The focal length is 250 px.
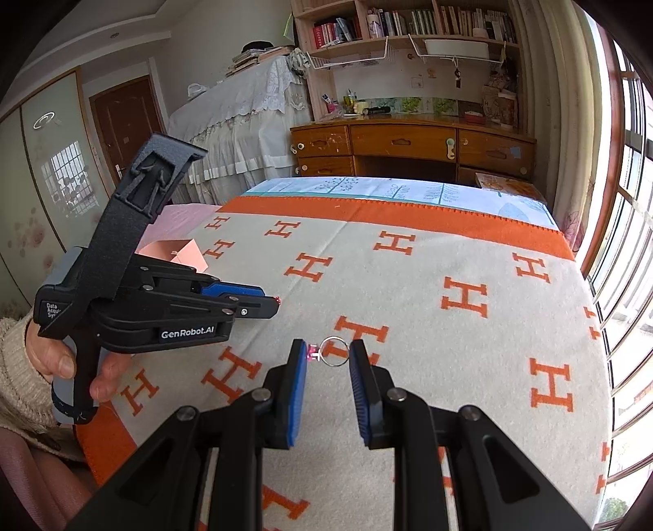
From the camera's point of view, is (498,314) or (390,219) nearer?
(498,314)

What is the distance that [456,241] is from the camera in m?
0.277

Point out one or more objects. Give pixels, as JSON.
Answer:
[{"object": "pink stone", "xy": [313, 352]}]

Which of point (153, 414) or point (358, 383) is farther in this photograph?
point (153, 414)

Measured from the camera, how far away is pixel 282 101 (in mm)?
1126

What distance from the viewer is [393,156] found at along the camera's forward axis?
98.9 cm

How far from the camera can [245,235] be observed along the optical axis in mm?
380

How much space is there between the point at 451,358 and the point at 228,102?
5.926ft

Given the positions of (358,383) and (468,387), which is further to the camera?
(468,387)

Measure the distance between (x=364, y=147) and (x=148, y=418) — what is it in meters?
1.192

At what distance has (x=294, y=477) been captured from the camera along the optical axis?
0.402 ft

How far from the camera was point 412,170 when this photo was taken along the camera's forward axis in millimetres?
1049

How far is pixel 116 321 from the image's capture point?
0.082 meters

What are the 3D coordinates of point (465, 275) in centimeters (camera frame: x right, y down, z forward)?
(14.2, -0.6, 23.0)

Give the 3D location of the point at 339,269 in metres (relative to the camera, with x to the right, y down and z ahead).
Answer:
(0.014, -0.013, 0.273)

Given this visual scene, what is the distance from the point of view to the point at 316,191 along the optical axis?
0.475 meters

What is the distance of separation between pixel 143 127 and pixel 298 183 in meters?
3.236
